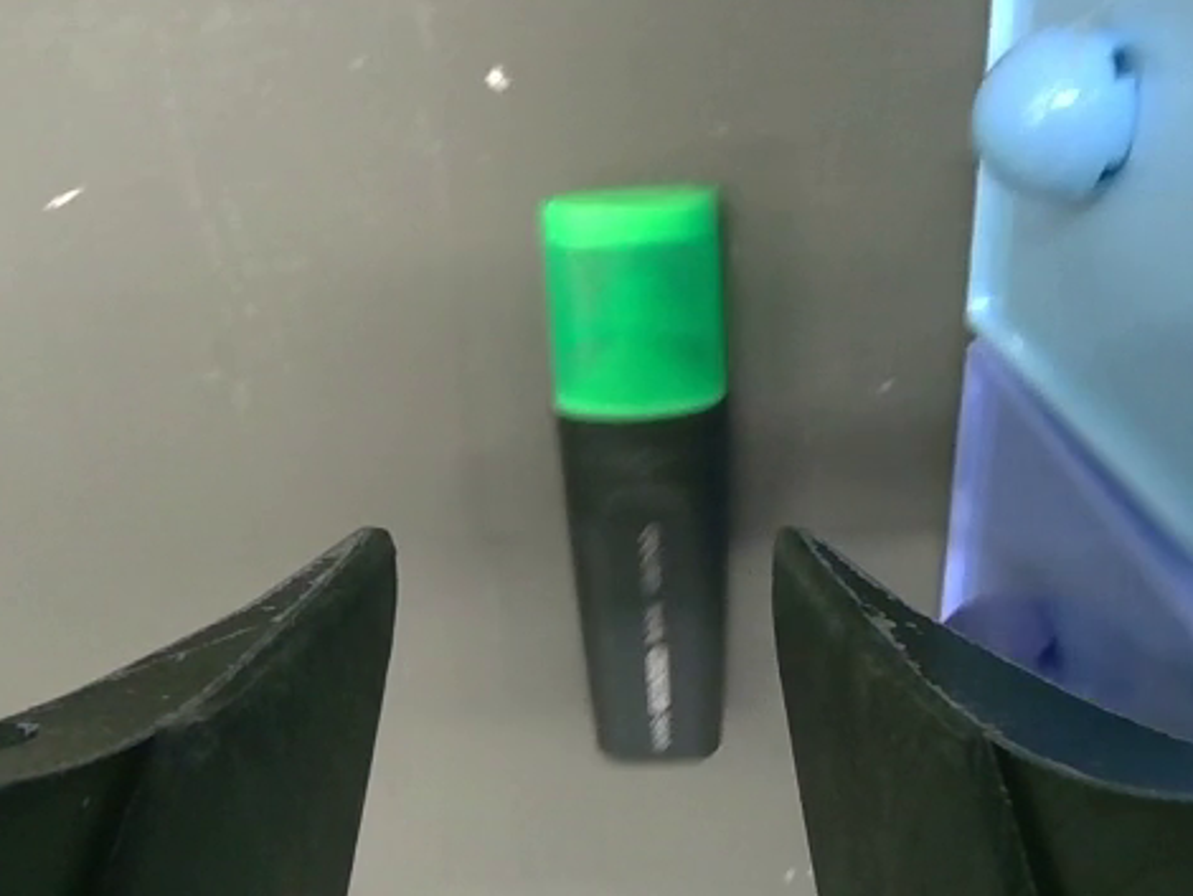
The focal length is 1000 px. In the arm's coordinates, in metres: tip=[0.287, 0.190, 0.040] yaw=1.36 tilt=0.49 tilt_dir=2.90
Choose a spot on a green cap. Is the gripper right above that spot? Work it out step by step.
Green cap: at (638, 308)
Where the gripper would land: (581, 511)
Offset right in the picture ≈ 0.009 m
Offset up in the picture ≈ 0.036 m
Picture right, in the arm's axes = (cos(yaw), sin(yaw)) = (cos(1.36), sin(1.36)) = (0.209, 0.978)
Picture up, in the arm's axes = (-sin(yaw), cos(yaw)) = (-0.978, 0.209)
Move = offset right · picture right + offset up · picture up = 0.009 · (0.209, 0.978) + 0.036 · (-0.978, 0.209) = (-0.033, 0.016) m
Goal = tip + move = (0.287, 0.190) + (-0.033, 0.016) = (0.254, 0.206) m
Distance to move = √((-0.033)² + 0.016²) = 0.037 m
Lined up (within 0.02 m)? 0.037 ≥ 0.02, so no
